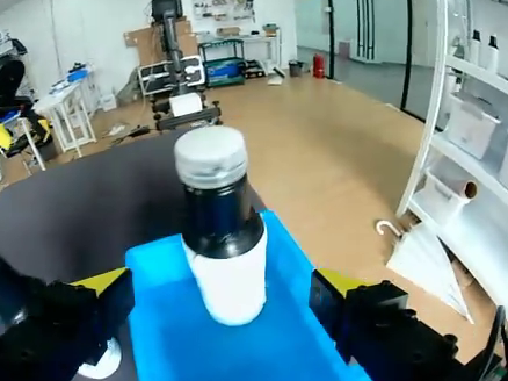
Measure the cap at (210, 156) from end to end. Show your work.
True span ≈ 3.9 cm
Endpoints: (175, 161), (246, 153)
Span in pixels = sqrt((246 - 175)^2 + (161 - 153)^2) = 71 px
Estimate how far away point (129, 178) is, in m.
0.481
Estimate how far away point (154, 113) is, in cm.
271.9
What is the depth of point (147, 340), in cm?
18.9
